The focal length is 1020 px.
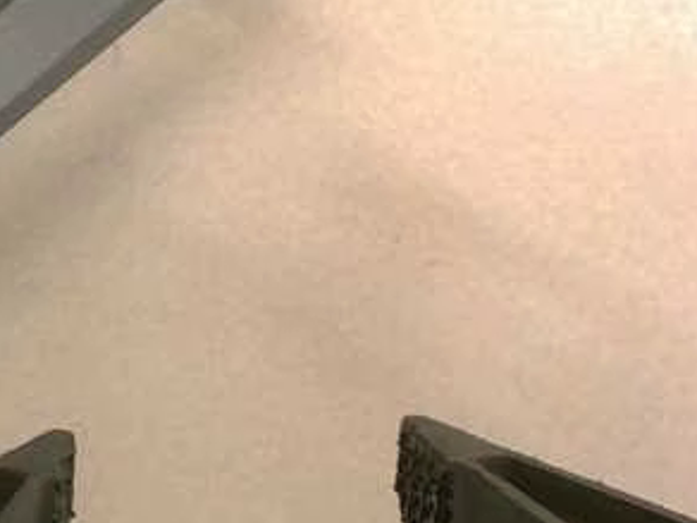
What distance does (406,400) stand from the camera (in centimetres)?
29.1

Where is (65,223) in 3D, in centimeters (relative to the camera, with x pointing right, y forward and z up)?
(-8.1, 28.4, 1.1)

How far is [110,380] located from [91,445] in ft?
0.067

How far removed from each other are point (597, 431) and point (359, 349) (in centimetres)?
6.9

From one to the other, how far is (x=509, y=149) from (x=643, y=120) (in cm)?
3.5

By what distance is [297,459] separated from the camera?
0.292 meters

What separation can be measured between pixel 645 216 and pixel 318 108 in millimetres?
92

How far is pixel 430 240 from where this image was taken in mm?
288

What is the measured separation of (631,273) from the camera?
11.43 inches

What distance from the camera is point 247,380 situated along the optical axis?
11.41 inches

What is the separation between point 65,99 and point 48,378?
8.1 centimetres

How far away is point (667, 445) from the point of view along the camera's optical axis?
295 millimetres

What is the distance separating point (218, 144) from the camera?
0.284 metres

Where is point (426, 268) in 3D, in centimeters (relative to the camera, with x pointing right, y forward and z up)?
(2.0, 28.9, -0.2)

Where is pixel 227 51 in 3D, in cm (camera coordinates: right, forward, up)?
(-3.4, 28.2, 5.8)

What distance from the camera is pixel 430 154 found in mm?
286

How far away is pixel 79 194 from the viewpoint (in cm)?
28.4

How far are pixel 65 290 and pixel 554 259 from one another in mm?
137
